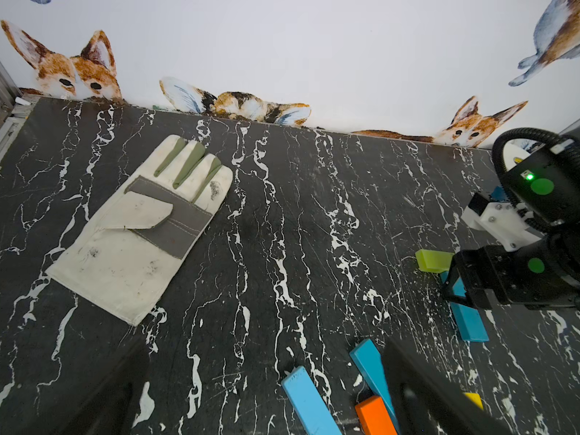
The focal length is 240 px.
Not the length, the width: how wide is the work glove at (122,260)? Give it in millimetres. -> ~133mm
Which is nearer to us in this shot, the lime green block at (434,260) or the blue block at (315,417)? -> The blue block
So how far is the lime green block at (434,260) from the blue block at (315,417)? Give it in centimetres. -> ~27.7cm
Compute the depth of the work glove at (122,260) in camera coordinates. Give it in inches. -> ~11.7in
